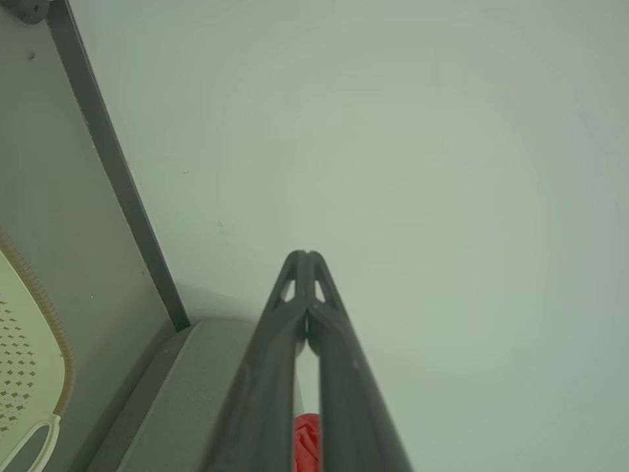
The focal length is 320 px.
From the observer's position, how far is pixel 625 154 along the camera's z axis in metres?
0.529

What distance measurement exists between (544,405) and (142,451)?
0.966 m

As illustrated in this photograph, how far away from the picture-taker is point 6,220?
445mm

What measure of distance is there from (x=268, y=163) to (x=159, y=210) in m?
0.267

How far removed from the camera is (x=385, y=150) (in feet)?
1.914

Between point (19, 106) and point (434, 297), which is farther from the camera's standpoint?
point (434, 297)

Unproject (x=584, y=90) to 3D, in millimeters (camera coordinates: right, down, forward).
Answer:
(415, -224, 497)

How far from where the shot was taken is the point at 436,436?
36.42 inches

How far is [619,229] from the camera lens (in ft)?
1.919

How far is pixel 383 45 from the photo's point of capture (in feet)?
1.671

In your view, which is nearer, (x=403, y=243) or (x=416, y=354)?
(x=403, y=243)

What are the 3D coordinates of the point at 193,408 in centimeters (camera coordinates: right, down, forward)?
(-24.1, 34.6, 60.8)

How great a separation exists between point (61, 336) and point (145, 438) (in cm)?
31.7

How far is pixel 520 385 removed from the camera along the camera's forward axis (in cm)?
80.5

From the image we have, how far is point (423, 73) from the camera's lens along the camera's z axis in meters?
0.523

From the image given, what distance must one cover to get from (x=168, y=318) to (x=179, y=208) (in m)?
0.351

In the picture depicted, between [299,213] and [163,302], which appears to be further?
[163,302]

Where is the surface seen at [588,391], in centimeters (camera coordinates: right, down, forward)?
(69.0, 38.8, 77.8)

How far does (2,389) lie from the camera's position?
14.50 inches

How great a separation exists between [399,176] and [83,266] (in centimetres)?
62.3

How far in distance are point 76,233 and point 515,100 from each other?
79.6cm

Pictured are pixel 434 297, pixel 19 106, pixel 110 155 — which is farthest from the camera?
pixel 434 297

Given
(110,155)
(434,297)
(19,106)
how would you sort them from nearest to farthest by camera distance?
(19,106), (110,155), (434,297)
